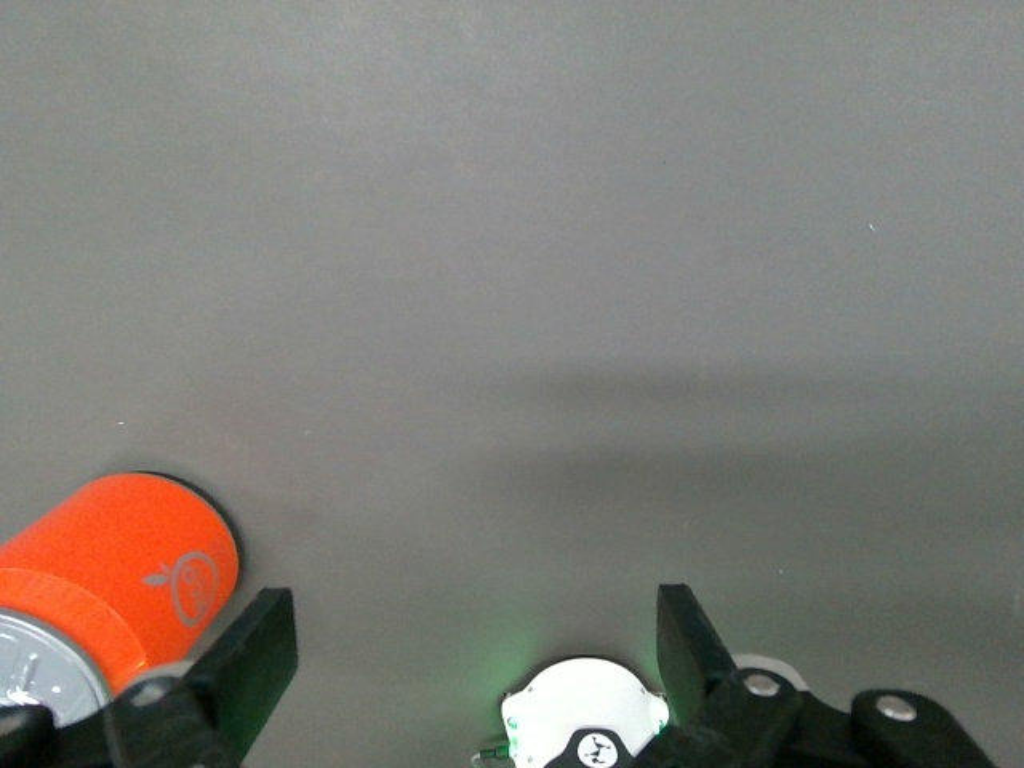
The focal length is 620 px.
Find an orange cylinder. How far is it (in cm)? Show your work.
Location: (125, 568)
Opposite edges: (48, 516), (204, 628)
Span in the image = sqrt((204 - 48)^2 + (628 - 516)^2) = 192 px
Real span: about 16.3 cm
Distance = focal length * real span / span in the image = 620 * 16.3 / 192 = 52.6 cm
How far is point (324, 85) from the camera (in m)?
0.506
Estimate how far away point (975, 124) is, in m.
0.510
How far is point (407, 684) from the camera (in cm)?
69.7
